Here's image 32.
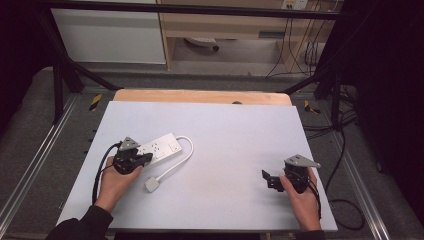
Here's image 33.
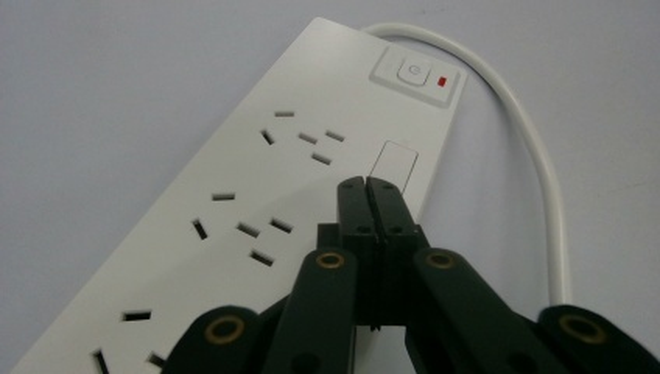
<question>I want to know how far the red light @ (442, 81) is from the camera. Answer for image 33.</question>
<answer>Estimated at 6.1 inches.</answer>
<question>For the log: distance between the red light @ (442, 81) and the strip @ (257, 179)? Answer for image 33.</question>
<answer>Somewhere around 3.8 inches.</answer>
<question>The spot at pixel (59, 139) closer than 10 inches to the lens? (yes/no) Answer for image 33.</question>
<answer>Yes</answer>
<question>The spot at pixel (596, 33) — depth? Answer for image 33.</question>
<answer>It's roughly 9.2 inches from the lens.</answer>
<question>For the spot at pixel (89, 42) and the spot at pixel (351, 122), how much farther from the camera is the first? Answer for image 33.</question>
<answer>The spot at pixel (89, 42) sits 1.9 inches further back.</answer>
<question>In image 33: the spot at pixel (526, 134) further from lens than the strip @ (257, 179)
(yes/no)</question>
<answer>Yes</answer>
